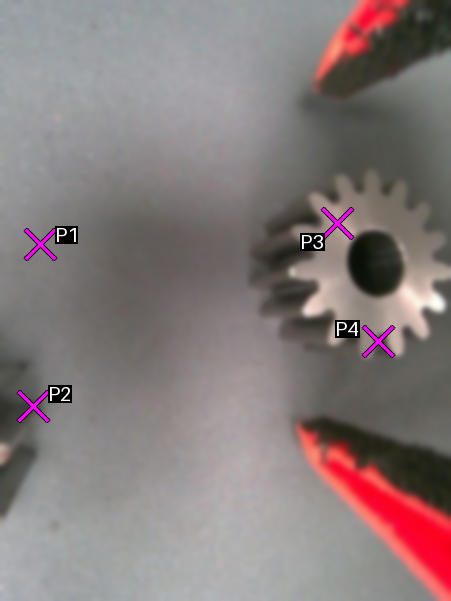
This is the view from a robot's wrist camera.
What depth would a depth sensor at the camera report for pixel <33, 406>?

Roughly 8.4 centimetres.

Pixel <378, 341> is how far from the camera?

It's roughly 8.6 centimetres from the lens.

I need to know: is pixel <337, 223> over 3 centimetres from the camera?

Yes

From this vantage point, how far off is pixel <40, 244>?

Approximately 8.8 centimetres.

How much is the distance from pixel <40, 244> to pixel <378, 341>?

About 8.0 centimetres, straight-line.

